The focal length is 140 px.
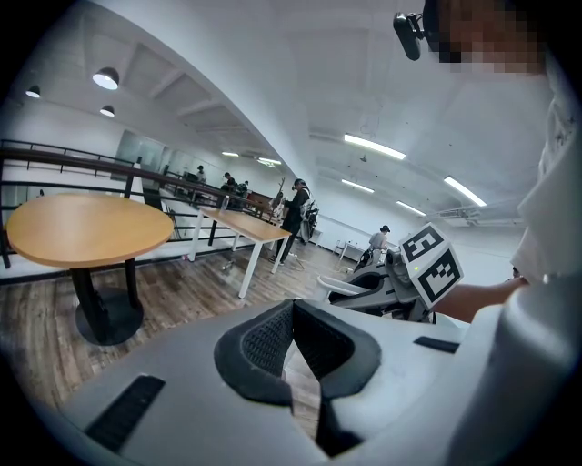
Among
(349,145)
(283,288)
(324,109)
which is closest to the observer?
(283,288)

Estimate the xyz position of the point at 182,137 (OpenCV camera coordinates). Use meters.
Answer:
(-4.997, -4.334, 4.546)

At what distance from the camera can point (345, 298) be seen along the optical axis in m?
0.194

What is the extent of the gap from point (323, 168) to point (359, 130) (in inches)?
104.80

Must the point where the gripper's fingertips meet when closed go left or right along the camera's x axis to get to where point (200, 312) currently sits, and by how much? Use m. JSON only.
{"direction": "left", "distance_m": 0.808}

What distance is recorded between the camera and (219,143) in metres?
5.364

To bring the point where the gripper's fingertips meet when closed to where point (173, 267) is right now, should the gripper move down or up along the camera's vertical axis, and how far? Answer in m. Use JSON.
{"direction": "down", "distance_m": 0.357}

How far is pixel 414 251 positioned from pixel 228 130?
6315mm

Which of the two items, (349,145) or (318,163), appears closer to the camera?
(349,145)

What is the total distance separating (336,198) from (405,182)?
8.970ft

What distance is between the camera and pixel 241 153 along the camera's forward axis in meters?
5.367

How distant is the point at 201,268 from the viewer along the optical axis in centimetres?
156.1

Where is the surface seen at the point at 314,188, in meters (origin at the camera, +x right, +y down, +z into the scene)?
(0.977, -1.911, 5.802)

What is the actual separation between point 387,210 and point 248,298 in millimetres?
6173

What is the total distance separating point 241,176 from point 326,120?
4.256 meters

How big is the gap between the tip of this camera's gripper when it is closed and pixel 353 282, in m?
0.156

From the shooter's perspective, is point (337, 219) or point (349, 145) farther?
point (337, 219)

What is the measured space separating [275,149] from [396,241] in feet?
19.349

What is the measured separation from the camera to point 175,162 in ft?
17.044

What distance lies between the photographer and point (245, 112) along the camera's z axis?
1.504 meters

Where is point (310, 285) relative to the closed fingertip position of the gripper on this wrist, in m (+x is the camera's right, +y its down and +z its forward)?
(0.325, 0.886, 2.233)

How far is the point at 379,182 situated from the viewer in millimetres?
4482

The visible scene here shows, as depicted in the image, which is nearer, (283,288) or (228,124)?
(283,288)

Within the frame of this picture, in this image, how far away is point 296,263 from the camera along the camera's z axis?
3.166m

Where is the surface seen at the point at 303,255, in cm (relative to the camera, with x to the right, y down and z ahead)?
(33.7, 66.8, 398.7)

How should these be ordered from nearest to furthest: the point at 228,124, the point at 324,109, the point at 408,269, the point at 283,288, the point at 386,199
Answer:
1. the point at 408,269
2. the point at 283,288
3. the point at 324,109
4. the point at 228,124
5. the point at 386,199

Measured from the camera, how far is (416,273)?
120 millimetres
